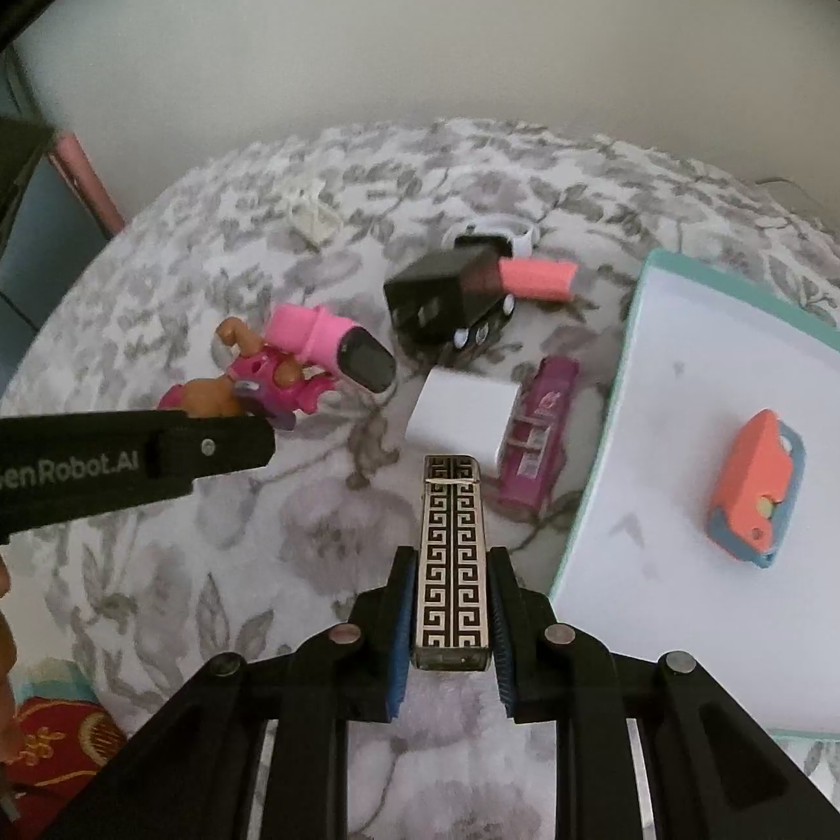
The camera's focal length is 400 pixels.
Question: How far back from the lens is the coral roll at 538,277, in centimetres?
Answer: About 20.0 centimetres.

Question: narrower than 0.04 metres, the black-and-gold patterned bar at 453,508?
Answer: Yes.

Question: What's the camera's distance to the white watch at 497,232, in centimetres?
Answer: About 21.8 centimetres.

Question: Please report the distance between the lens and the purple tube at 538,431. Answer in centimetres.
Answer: About 18.2 centimetres.

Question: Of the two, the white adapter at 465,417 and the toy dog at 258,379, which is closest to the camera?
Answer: The toy dog.

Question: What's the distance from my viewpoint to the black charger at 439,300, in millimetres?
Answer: About 162 millimetres.

